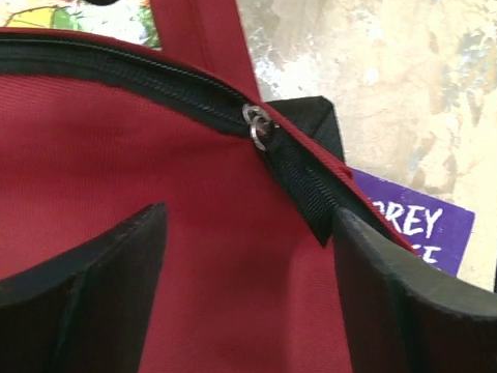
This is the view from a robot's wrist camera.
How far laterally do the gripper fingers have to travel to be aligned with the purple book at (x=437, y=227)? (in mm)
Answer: It comes to 101 mm to the right.
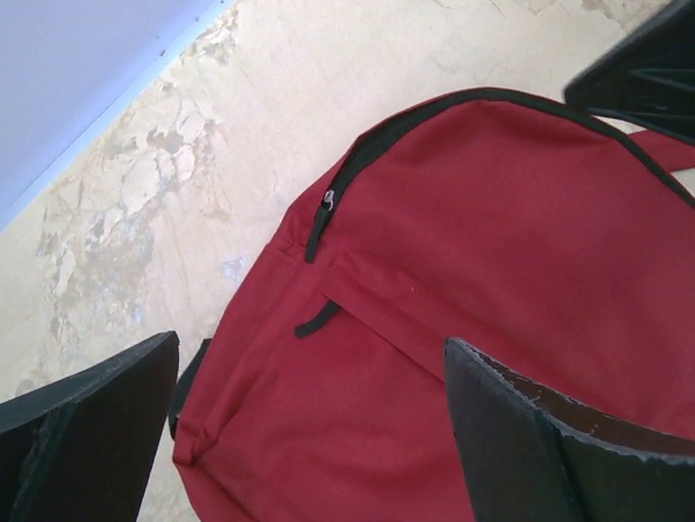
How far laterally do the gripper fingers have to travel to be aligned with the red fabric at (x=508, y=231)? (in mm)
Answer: It comes to 138 mm to the right.
